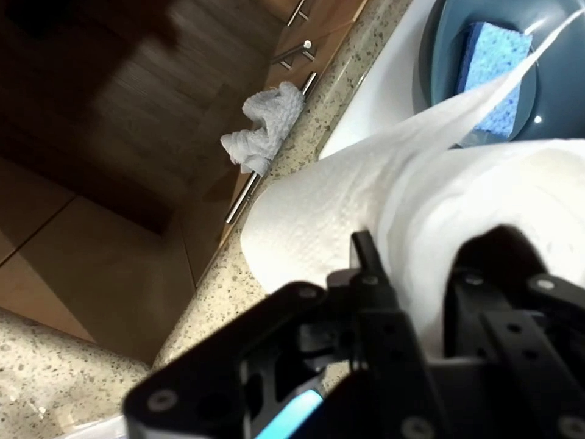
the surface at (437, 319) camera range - 4.9 in
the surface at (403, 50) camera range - 17.7 in
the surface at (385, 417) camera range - 2.8 in
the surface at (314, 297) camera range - 4.6 in
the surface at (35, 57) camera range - 42.3 in
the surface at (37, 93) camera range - 42.9 in
